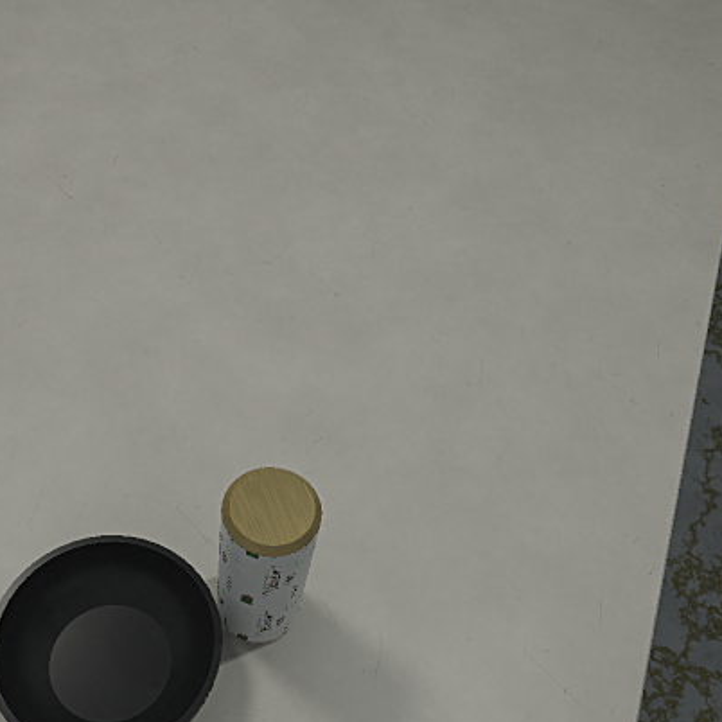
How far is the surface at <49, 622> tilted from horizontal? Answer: 35°
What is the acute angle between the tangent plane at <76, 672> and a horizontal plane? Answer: 0°
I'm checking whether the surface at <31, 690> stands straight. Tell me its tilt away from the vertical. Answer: 51°
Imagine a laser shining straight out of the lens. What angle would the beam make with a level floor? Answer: 51°
